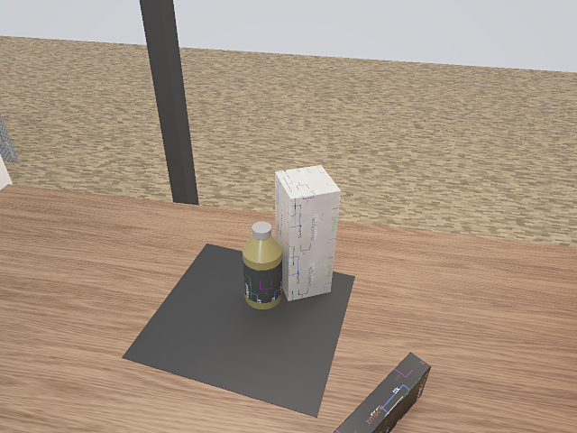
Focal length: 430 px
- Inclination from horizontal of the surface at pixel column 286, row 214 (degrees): 90°
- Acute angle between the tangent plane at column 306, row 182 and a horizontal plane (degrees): 0°
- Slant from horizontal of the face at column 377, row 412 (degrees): 0°
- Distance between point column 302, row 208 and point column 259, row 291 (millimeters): 164 mm
